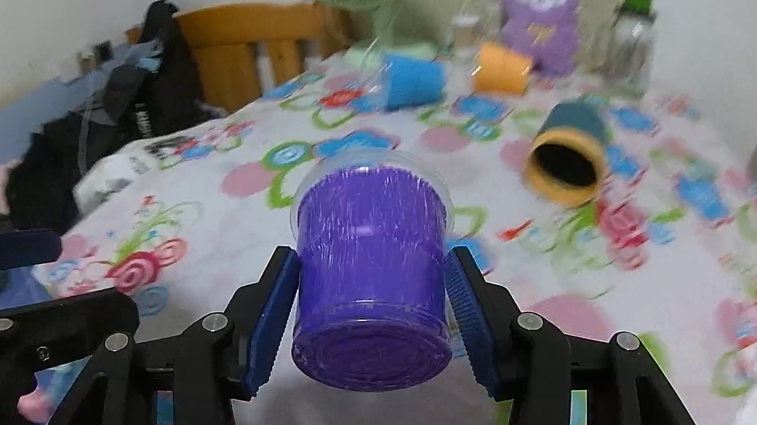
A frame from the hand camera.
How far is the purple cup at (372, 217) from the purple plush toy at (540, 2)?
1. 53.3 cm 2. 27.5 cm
1
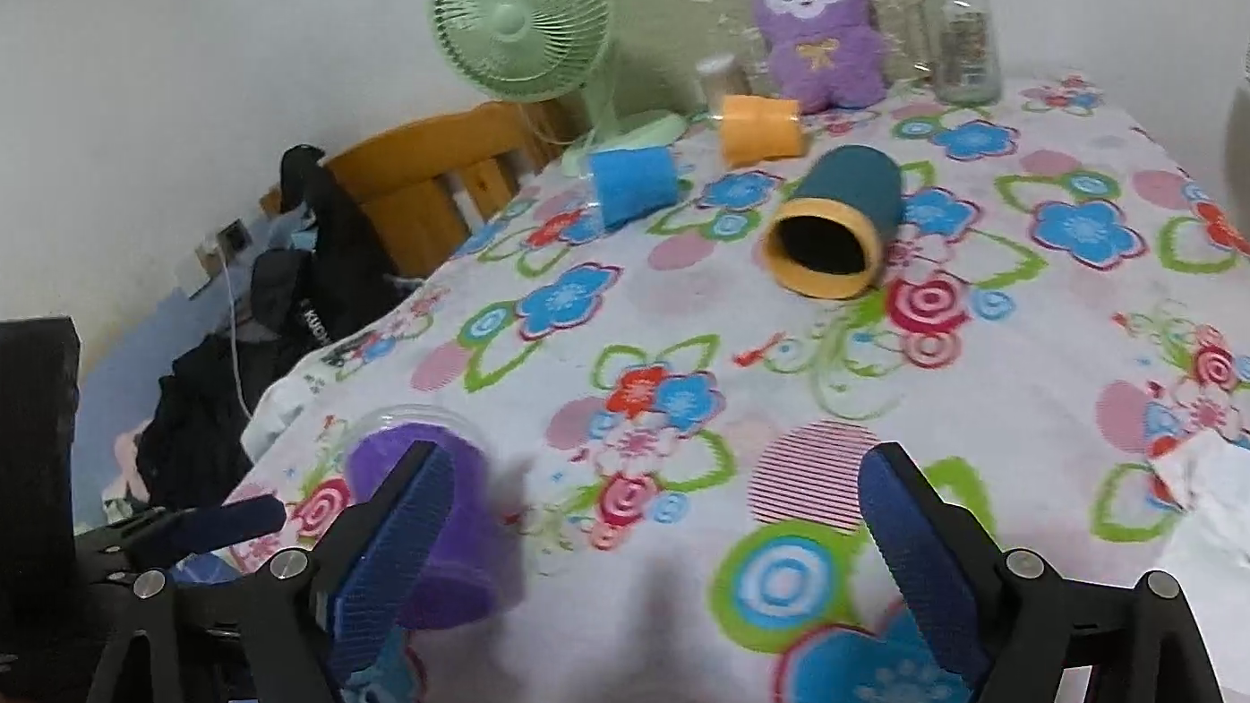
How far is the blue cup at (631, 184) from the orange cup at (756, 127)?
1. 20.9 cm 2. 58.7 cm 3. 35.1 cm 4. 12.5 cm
4
